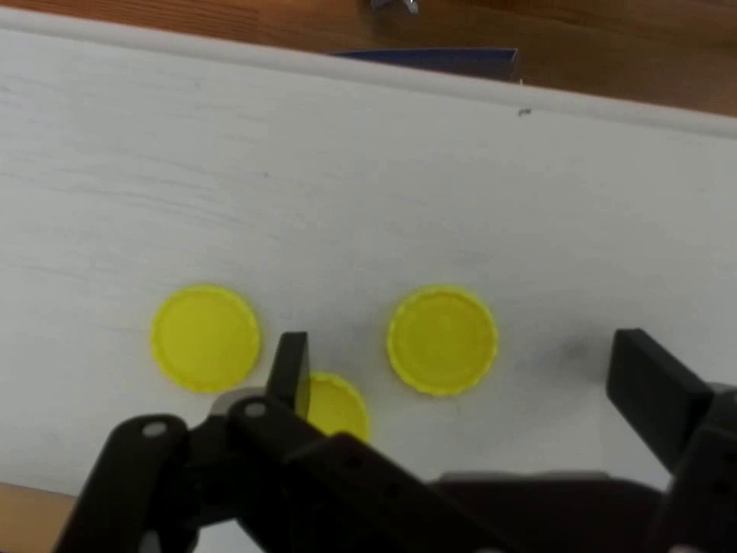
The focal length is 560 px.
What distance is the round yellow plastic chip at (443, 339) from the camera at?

Approximately 16.3 cm.

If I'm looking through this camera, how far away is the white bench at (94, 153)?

Approximately 15.9 cm.

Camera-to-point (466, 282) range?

Approximately 16.4 cm.

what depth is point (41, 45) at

Approximately 15.4 cm.

